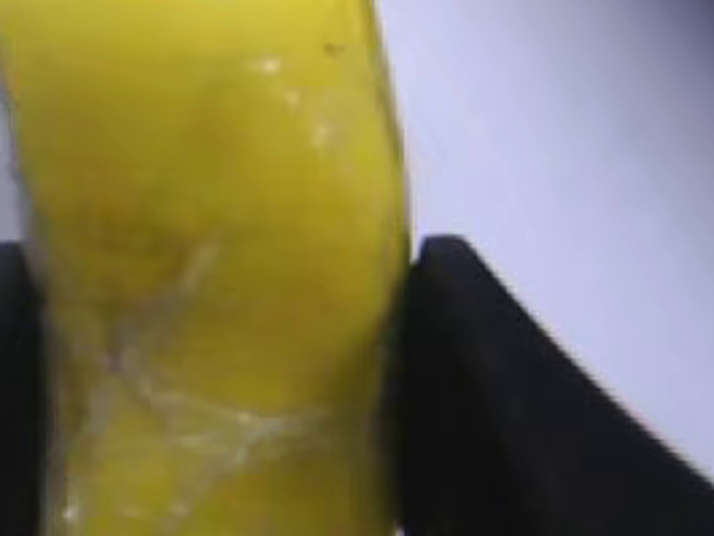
### Please report the distance between the lens and the banana at column 157, row 22.
A: 3.6 inches
B: 5.6 inches
A

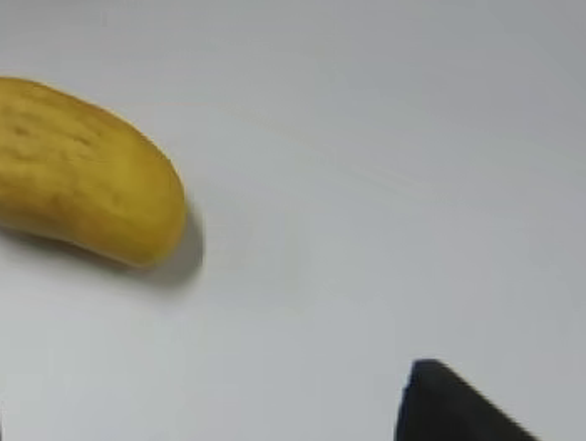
### Please report the distance between the lens and the mango at column 59, row 170.
A: 12.2 inches
B: 5.6 inches
A

